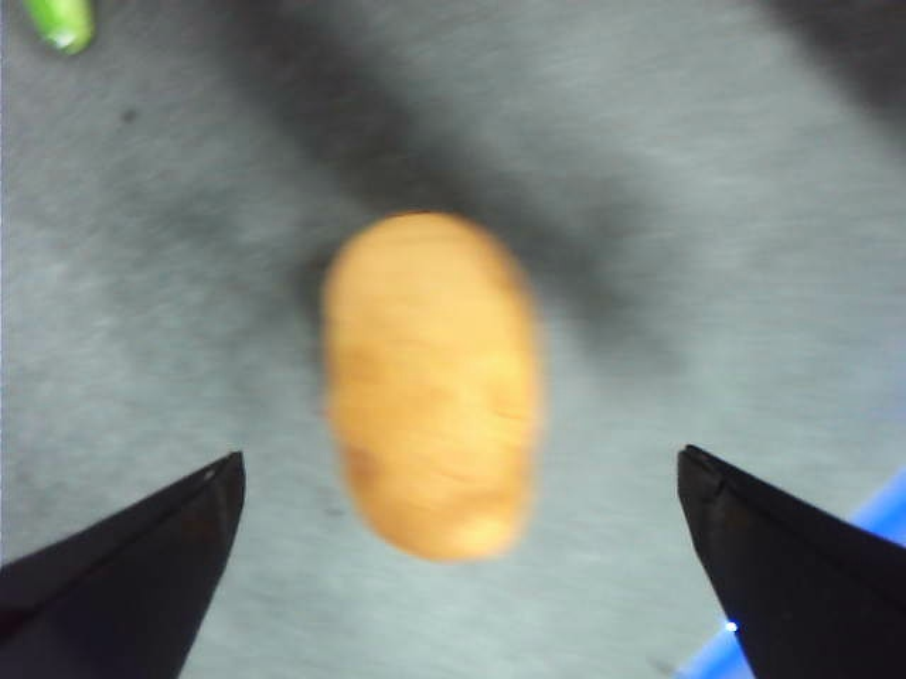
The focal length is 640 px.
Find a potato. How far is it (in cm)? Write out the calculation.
Pixel: (432, 384)
Edge pixels: (426, 213), (444, 560)
Size in the image = √((444 − 426)² + (560 − 213)²) = 347 px
True size ≈ 8.7 cm
Depth = focal length × true size / size in the image = 640 × 8.7 / 347 = 16.0 cm
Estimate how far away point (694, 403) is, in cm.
20.7
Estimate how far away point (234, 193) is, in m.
0.21
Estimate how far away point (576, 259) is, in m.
0.20
